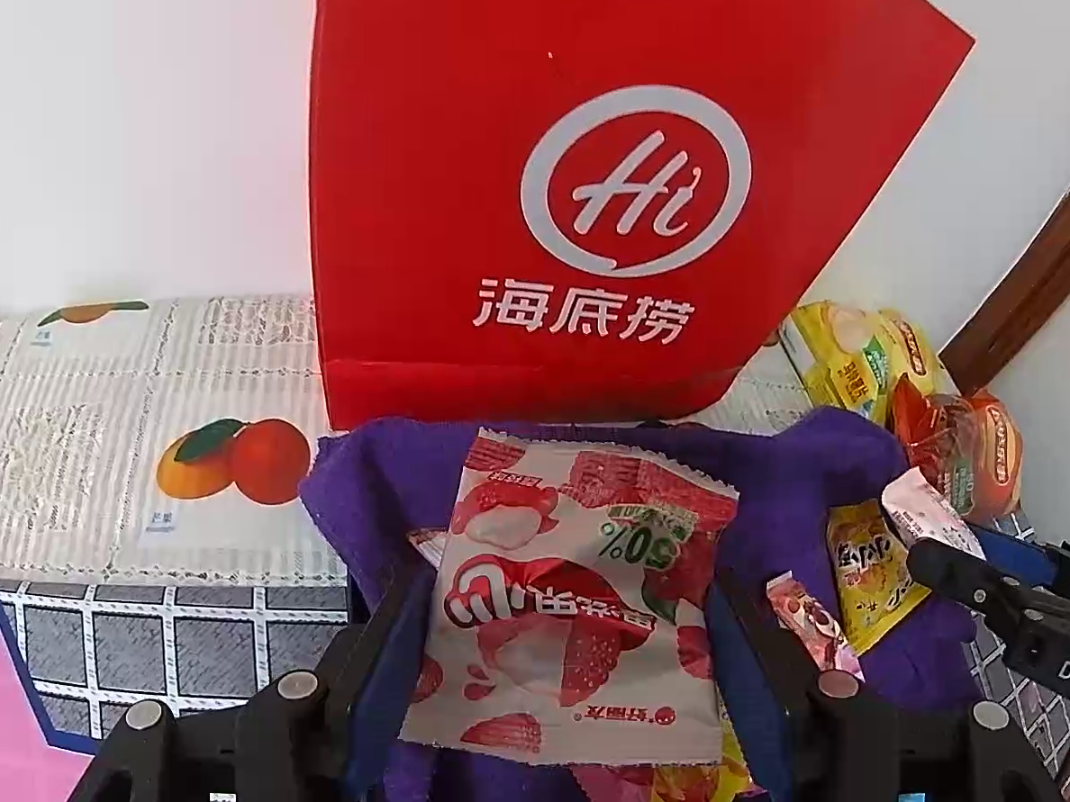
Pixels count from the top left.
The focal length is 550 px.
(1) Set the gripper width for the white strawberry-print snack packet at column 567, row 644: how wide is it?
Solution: I'd put it at 0.054m.
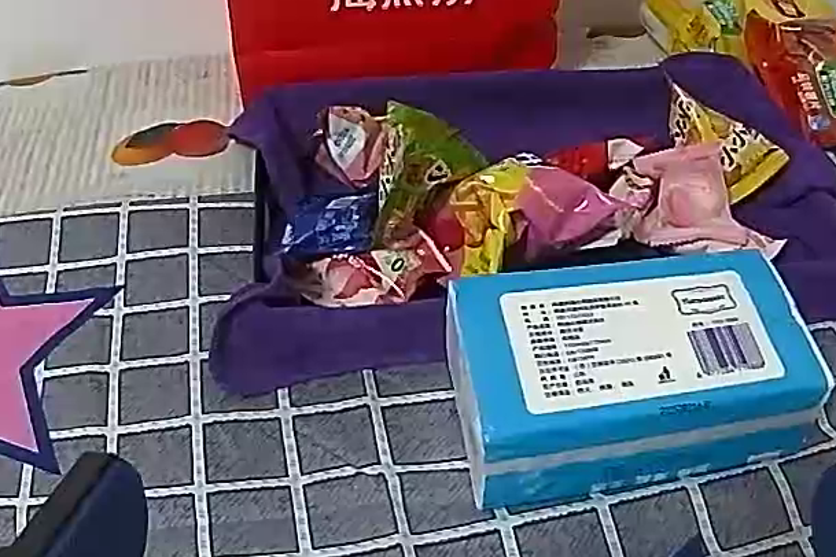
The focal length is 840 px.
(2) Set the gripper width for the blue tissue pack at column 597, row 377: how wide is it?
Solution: I'd put it at 0.099m.
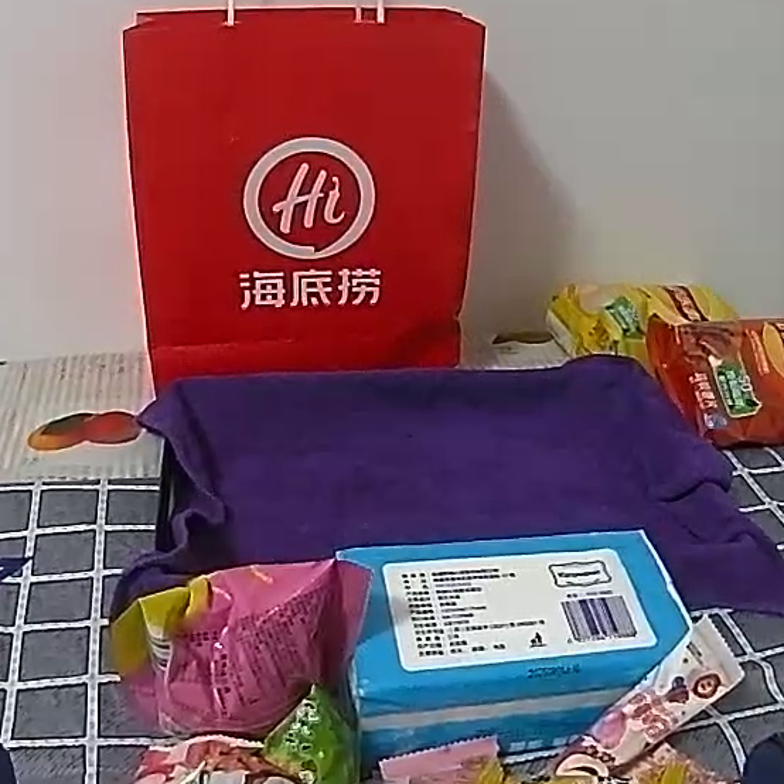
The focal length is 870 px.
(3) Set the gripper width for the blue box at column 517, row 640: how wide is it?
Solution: I'd put it at 0.099m.
